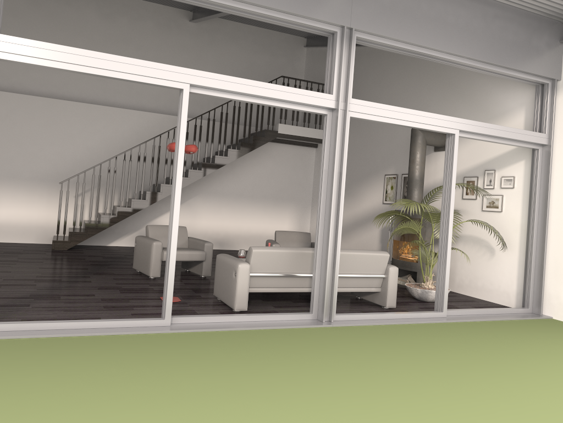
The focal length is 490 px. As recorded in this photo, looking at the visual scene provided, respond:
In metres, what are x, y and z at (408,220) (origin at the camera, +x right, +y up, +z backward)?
(1.86, -0.40, -7.14)

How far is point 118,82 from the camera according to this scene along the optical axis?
37.9 feet

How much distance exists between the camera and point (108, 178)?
9.60 m

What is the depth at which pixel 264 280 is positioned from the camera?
5391 mm

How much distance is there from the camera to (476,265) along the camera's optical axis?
24.3 feet

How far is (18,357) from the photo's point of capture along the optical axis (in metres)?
3.37

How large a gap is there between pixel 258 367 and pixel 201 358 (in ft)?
1.45

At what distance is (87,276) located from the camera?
21.8 ft

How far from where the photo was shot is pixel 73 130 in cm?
1025

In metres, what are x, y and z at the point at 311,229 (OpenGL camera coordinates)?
(0.76, -0.94, -12.43)

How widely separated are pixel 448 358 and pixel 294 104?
109 inches

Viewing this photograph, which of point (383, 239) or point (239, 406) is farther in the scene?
point (383, 239)

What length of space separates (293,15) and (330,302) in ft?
9.61

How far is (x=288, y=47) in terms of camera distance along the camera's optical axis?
13333 millimetres

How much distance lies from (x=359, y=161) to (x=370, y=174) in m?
0.54

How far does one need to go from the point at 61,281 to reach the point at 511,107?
6.62 metres

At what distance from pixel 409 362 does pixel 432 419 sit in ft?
3.53

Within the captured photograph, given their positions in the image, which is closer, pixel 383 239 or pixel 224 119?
pixel 383 239

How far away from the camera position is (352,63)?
513 centimetres

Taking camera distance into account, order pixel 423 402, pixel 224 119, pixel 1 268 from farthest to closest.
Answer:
1. pixel 224 119
2. pixel 1 268
3. pixel 423 402

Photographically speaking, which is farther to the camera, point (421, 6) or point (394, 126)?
point (394, 126)

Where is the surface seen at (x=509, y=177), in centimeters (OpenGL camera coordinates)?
(326, 21, -696)

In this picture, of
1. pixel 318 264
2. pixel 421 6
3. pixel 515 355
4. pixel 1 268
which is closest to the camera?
pixel 515 355
